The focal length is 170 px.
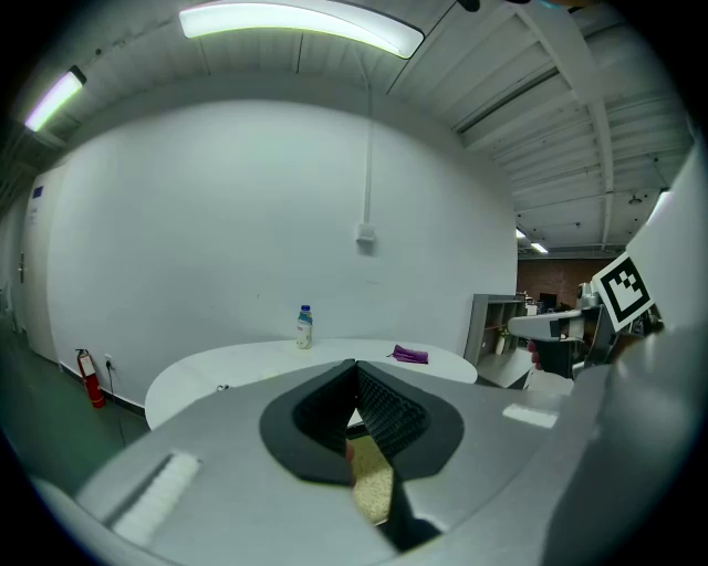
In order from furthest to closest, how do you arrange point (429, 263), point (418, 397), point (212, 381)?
point (429, 263) → point (212, 381) → point (418, 397)

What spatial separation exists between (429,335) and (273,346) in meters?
1.002

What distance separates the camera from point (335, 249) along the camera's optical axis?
86.5 centimetres

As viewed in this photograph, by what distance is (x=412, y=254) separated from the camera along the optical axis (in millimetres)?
1022

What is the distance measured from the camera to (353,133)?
0.858 m

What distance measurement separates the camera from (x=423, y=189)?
1.039 metres

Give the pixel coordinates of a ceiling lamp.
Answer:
[298,22]

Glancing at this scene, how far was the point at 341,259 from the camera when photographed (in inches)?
34.54

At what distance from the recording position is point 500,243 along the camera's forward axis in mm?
1403

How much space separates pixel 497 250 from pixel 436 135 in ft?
4.088

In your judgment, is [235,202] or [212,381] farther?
[235,202]

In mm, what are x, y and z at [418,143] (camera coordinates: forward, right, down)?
(1027, 505, -1074)

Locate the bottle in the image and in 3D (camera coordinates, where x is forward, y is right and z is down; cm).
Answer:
(303,326), at (71.5, -22.2, 20.2)

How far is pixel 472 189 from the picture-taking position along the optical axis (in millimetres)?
1239

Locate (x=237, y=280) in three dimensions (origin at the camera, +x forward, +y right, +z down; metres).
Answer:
(0.715, -0.562, -0.006)

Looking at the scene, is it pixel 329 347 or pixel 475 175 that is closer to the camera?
pixel 329 347

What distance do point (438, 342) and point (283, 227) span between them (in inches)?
50.43

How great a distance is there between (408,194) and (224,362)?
1316mm

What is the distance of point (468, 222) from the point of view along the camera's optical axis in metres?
1.208
